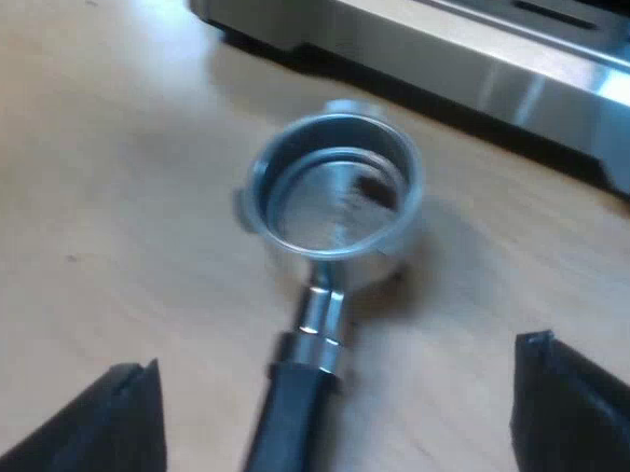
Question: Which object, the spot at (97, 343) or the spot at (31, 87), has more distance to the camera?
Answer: spot at (31, 87)

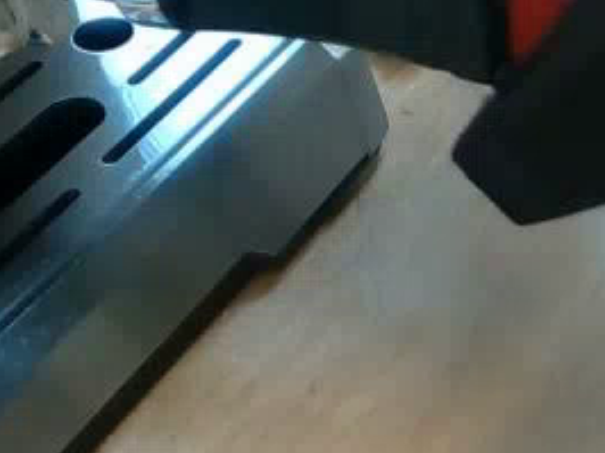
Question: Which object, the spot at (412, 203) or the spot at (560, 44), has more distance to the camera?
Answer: spot at (412, 203)

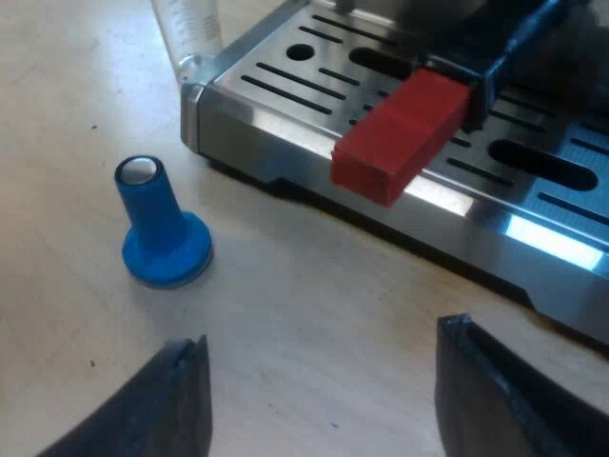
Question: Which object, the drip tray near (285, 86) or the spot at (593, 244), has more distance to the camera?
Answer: drip tray near (285, 86)

